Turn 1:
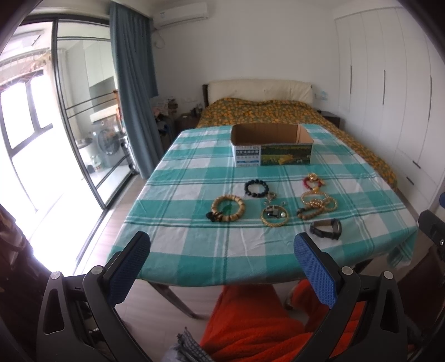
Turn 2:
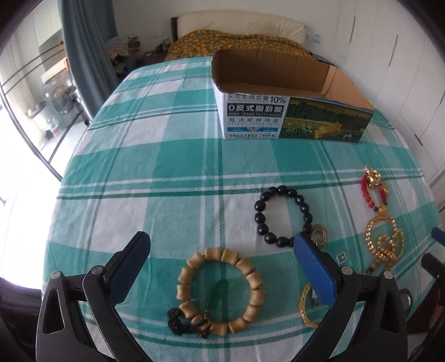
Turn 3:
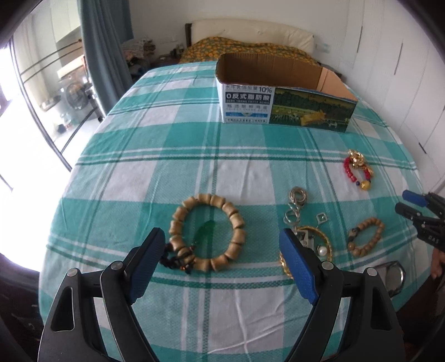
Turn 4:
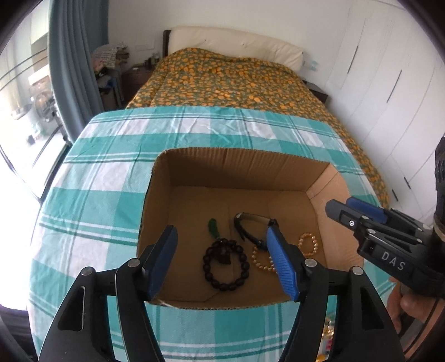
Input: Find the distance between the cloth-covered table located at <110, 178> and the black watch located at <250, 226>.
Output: About 28.3 centimetres, straight-line.
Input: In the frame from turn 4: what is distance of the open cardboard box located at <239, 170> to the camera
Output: About 27.3 centimetres.
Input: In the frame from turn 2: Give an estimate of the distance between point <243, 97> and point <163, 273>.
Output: Estimated: 22.1 centimetres.
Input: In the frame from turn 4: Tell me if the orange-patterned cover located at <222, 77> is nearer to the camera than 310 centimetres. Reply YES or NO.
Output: YES.
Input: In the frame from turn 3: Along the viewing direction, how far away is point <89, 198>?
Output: I'd say 21.4 centimetres.
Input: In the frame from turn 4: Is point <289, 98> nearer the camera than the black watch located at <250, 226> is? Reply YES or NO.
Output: NO.
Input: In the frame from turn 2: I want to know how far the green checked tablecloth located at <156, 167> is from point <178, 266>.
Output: roughly 13.7 centimetres
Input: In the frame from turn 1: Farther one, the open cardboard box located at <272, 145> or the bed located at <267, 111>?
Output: the bed
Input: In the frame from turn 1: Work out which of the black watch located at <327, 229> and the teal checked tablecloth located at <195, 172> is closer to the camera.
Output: The black watch is in front.
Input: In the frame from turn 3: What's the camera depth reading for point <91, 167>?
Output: Roughly 25.2 centimetres.
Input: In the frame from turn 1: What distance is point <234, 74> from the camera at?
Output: Looks like 226.8 centimetres.
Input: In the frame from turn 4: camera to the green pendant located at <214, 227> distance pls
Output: 25.8 centimetres from the camera.
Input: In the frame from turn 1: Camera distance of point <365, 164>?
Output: Depth: 52.0 centimetres.
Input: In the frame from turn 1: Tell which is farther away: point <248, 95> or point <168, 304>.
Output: Point <248, 95> lies farther out.
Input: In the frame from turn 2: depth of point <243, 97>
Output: Point <243, 97> sits about 19.3 centimetres away.
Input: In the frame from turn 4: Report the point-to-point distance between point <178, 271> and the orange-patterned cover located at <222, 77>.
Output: 165.0 centimetres or so.
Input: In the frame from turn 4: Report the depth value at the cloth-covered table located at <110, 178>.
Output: Approximately 29.7 centimetres.
